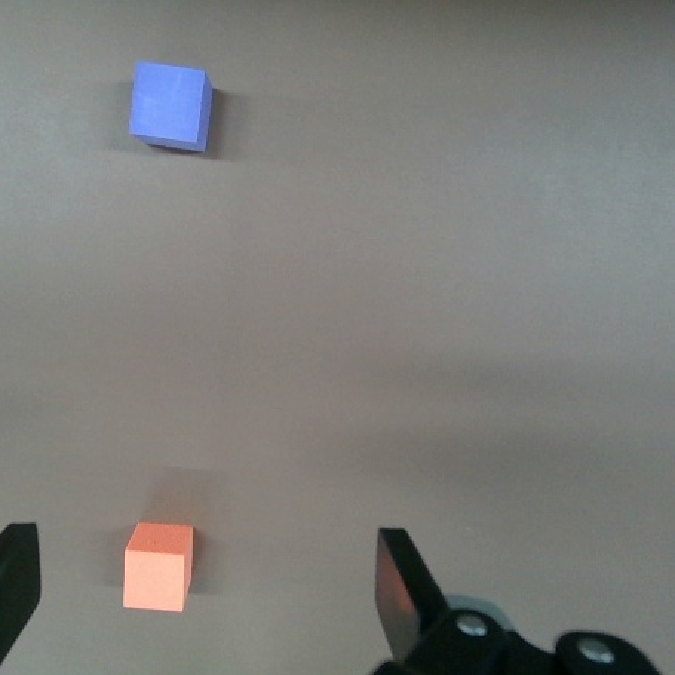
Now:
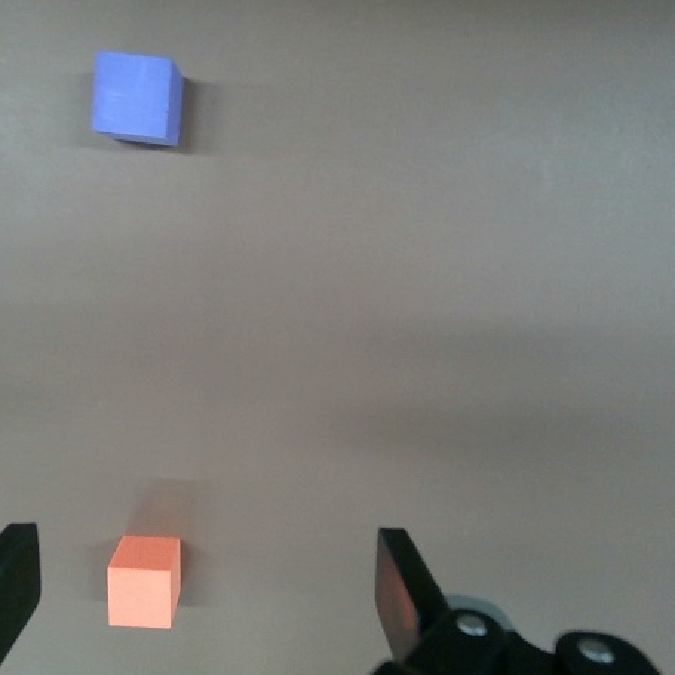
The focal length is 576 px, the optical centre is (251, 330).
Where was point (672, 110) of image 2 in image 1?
[667, 131]
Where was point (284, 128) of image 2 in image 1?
[305, 138]
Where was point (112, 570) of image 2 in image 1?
[128, 553]
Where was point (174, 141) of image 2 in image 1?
[203, 147]
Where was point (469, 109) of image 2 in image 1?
[478, 124]
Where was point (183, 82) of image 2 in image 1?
[212, 92]
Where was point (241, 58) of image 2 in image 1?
[267, 72]
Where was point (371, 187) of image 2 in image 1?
[385, 195]
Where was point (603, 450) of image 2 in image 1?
[599, 450]
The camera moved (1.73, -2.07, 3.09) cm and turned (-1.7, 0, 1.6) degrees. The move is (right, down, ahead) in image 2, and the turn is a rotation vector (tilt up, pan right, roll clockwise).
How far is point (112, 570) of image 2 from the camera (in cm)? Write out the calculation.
Match in image 1: (128, 553)
Lens distortion: small
Corrected for the turn = (128, 553) rotated by (1.7, 0, -1.6) degrees = (135, 537)
Parallax in y = 537 - 570 = -33 px
Pixels from centre = 537 - 330 = 207 px
Depth = (focal length · move down - pixels from centre · move ahead) / parallax = (576 · (-2.07) - 207 · 3.09) / (-33) = (-1192.32 - 639.63) / (-33) = -1831.95 / (-33) = 55.5 cm
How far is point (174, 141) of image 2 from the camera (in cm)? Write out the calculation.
Match in image 1: (203, 147)
Lens distortion: small
Corrected for the turn = (203, 147) rotated by (1.7, 0, -1.6) degrees = (197, 129)
Parallax in x = 197 - 174 = 23 px
Pixels from centre = 197 - 251 = -54 px
Depth = (focal length · move right - pixels from centre · move ahead) / parallax = (576 · 1.73 - (-54) · 3.09) / 23 = (996.48 - (-166.86)) / 23 = 1163.34 / 23 = 50.6 cm
